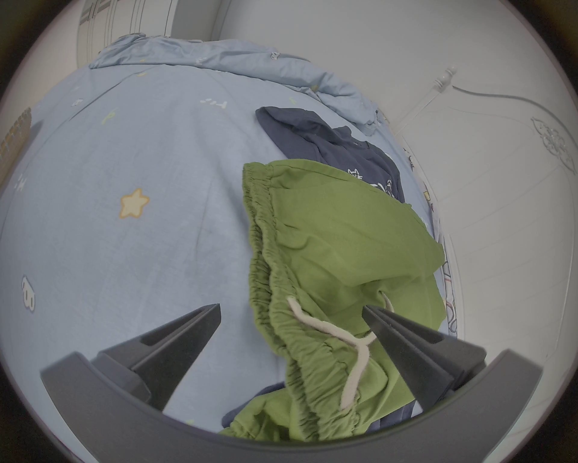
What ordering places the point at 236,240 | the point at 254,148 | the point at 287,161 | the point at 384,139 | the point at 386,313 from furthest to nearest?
the point at 384,139 → the point at 254,148 → the point at 287,161 → the point at 236,240 → the point at 386,313

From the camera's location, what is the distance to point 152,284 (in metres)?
0.10

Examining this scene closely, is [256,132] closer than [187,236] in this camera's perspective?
No

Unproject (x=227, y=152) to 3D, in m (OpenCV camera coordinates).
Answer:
(-0.082, -0.106, 0.187)

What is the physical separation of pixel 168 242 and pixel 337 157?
0.28 m

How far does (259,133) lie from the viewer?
0.23 metres

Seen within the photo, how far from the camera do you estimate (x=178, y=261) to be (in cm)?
11.8

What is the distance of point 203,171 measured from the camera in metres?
0.16

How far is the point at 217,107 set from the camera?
0.22 m

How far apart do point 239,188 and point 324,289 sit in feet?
0.46

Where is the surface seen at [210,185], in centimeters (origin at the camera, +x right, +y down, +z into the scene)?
(-8.7, -5.1, 15.9)

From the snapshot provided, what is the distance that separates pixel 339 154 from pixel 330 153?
24mm

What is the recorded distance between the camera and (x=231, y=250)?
14.2 cm

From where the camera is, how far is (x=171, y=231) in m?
0.12

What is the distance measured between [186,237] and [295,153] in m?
0.19

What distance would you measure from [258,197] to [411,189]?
20.97 inches

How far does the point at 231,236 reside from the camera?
0.483 ft

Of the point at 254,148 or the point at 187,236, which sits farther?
the point at 254,148

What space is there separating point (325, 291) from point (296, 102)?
459mm

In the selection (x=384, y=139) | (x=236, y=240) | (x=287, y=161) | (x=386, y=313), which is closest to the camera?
(x=386, y=313)

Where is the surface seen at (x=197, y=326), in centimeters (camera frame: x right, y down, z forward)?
(-4.5, 4.7, 6.4)

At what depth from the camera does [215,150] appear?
180 millimetres

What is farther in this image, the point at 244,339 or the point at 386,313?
the point at 244,339
